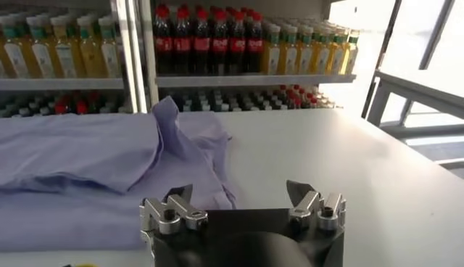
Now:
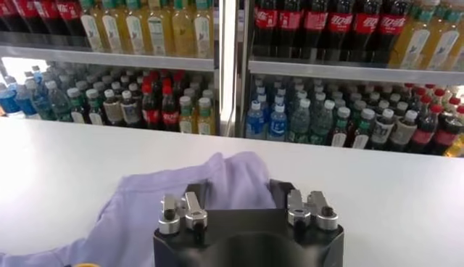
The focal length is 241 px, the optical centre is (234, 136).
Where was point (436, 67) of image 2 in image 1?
[290, 72]
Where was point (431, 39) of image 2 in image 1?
[282, 54]
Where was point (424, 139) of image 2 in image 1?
hidden
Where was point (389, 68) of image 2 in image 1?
[260, 75]
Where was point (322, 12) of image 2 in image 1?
[205, 38]
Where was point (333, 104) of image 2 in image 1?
[227, 106]
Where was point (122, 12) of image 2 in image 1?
[26, 41]
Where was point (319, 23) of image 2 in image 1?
[204, 46]
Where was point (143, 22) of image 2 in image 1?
[51, 49]
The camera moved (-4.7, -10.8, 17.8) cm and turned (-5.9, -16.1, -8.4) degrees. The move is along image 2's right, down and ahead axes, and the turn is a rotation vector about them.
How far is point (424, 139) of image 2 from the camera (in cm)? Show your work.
In image 1: hidden, so can't triangulate
Estimated depth ~ 80.6 cm
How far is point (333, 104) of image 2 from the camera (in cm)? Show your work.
In image 1: (227, 106)
Lens distortion: small
Corrected for the turn = (227, 106) rotated by (5.9, 16.1, 8.4) degrees = (303, 83)
Disparity in x = 303 - 333 = -30 px
Pixels from centre = 303 - 234 = 69 px
Depth = (focal length * move right - pixels from centre * move ahead) / disparity = (241 * (-4.7) - 69 * 17.8) / (-30) = (-1132.7 - 1228.2) / (-30) = -2360.9 / (-30) = 78.7 cm
